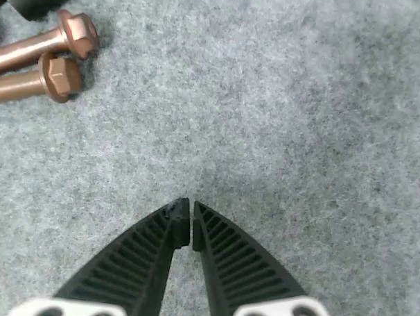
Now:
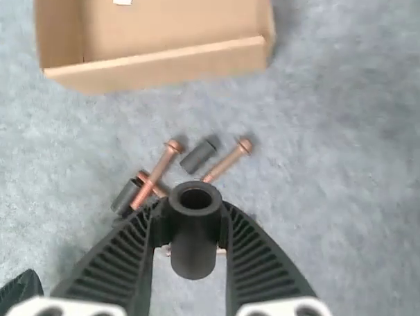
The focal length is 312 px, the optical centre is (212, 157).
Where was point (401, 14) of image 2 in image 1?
out of view
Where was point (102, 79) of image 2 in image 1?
out of view
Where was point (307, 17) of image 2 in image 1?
out of view
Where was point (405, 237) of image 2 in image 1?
[395, 87]
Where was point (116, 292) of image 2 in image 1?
on the gripper
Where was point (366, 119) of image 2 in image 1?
out of view
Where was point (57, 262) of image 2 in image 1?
out of view
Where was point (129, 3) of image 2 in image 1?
out of view
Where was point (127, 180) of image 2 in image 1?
out of view
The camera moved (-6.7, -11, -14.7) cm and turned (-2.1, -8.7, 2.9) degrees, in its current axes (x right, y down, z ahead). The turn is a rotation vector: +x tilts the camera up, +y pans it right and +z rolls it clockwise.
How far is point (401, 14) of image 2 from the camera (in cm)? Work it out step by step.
In image 1: out of view, so can't triangulate
Depth by eye ≈ 28.0 cm
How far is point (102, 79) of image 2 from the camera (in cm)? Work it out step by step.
In image 1: out of view, so can't triangulate
Depth by eye ≈ 27.9 cm
